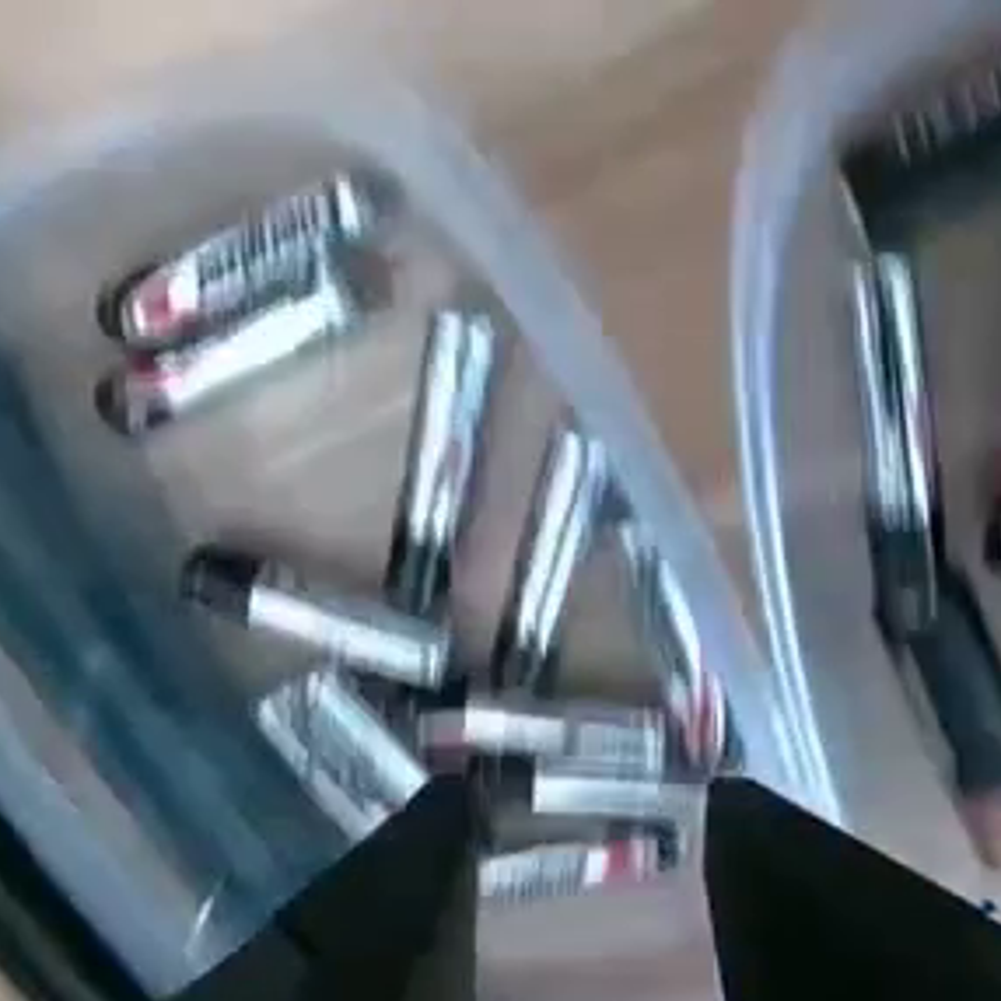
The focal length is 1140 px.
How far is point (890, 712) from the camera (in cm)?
15.8
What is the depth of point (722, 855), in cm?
9.8
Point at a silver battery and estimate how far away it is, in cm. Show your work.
Location: (253, 264)
Edge pixels: (224, 229), (265, 306)
Apparent span = sqrt((265 - 224)^2 + (306 - 229)^2) = 87 px
Physical span: about 1.1 cm
Distance from the camera = focal length * physical span / apparent span = 1140 * 1.1 / 87 = 14.4 cm
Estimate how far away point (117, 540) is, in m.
0.17
